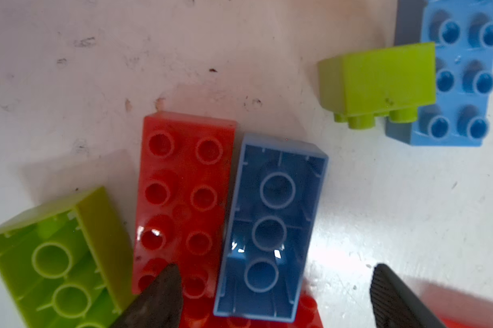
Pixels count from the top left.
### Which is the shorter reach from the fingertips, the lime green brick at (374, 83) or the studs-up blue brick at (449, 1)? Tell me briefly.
The lime green brick, it's closer.

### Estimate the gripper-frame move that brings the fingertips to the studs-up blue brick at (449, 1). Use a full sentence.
Move the gripper 6.5 cm to the right, 8.2 cm up and 4.7 cm forward.

